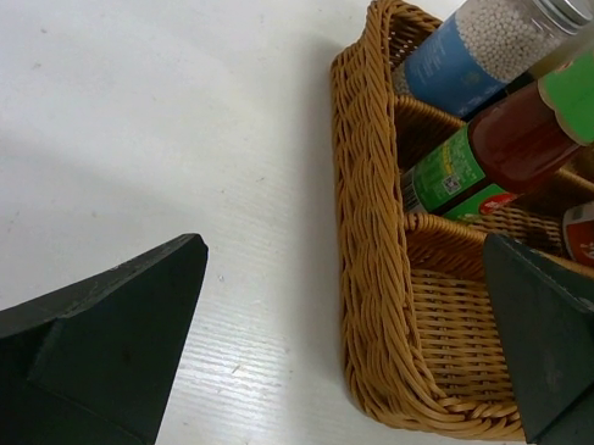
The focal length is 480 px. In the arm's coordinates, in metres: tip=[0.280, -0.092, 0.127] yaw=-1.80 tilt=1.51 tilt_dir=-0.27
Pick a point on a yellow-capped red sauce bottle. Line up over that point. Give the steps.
Yellow-capped red sauce bottle: at (586, 94)
Where the gripper would land: (211, 341)
Gap right in the picture ~ 0.107 m
Gap up in the picture ~ 0.093 m
Picture right, in the arm's axes = (cos(yaw), sin(yaw)) = (cos(-1.80), sin(-1.80)) = (-0.227, -0.974)
Picture up, in the arm's axes = (-sin(yaw), cos(yaw)) = (0.974, -0.227)
Move = gap right * picture right + gap up * picture up = 0.107 * (-0.227, -0.974) + 0.093 * (0.974, -0.227) = (0.066, -0.125) m
Goal = tip + move = (0.280, -0.092) + (0.066, -0.125) = (0.346, -0.217) m
Length of the move = sqrt(0.066**2 + (-0.125)**2) = 0.141 m
Lined up already (within 0.02 m)? 0.141 >= 0.02, so no
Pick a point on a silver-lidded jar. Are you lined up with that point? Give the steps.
Silver-lidded jar: at (501, 28)
Where the gripper would land: (211, 341)
Gap right in the picture ~ 0.095 m
Gap up in the picture ~ 0.163 m
Picture right, in the arm's axes = (cos(yaw), sin(yaw)) = (cos(-1.80), sin(-1.80)) = (-0.227, -0.974)
Picture up, in the arm's axes = (-sin(yaw), cos(yaw)) = (0.974, -0.227)
Move = gap right * picture right + gap up * picture up = 0.095 * (-0.227, -0.974) + 0.163 * (0.974, -0.227) = (0.137, -0.130) m
Goal = tip + move = (0.280, -0.092) + (0.137, -0.130) = (0.417, -0.222) m
Length of the move = sqrt(0.137**2 + (-0.130)**2) = 0.189 m
Lined up (within 0.02 m)? 0.189 >= 0.02, so no
